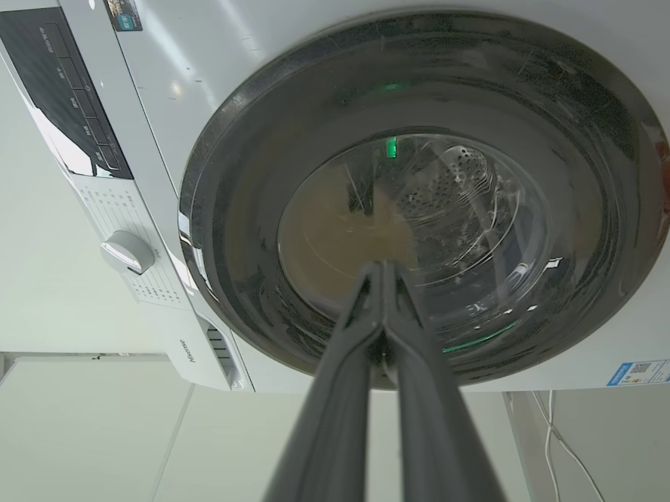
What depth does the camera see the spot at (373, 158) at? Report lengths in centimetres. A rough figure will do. 36 centimetres, roughly.
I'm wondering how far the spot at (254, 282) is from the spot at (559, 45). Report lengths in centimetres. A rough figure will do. approx 36 centimetres
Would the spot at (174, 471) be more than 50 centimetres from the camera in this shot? Yes
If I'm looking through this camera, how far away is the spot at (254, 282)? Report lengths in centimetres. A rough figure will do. Maybe 43 centimetres.
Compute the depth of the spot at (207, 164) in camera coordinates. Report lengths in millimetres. Depth: 328 millimetres.
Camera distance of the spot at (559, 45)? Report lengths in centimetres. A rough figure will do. 26 centimetres.
